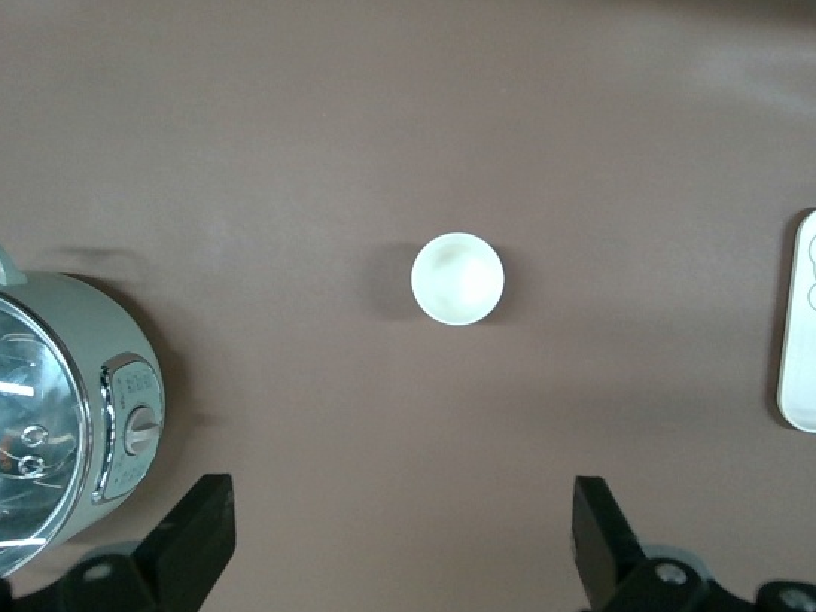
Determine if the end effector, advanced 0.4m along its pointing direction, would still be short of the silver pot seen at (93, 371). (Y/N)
N
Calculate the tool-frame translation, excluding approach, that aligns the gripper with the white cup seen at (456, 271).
right: 0.025m / up: 0.046m
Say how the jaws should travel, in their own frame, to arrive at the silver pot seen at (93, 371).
left: 0.261m / down: 0.027m / forward: 0.282m
